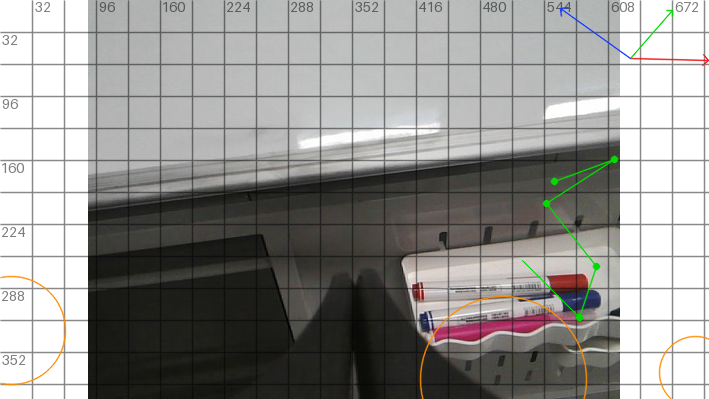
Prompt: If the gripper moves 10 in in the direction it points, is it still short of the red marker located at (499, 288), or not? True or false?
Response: false

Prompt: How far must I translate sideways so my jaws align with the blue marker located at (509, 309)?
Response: right: 4.9 in

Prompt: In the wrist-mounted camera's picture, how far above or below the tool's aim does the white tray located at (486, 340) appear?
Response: down: 5.7 in

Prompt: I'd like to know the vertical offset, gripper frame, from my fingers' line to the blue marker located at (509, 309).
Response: down: 5.4 in

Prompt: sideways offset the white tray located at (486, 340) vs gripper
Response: right: 3.9 in

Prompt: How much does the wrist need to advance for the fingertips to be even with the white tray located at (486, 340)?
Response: approximately 5.9 in

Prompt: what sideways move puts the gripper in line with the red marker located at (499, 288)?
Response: right: 4.9 in

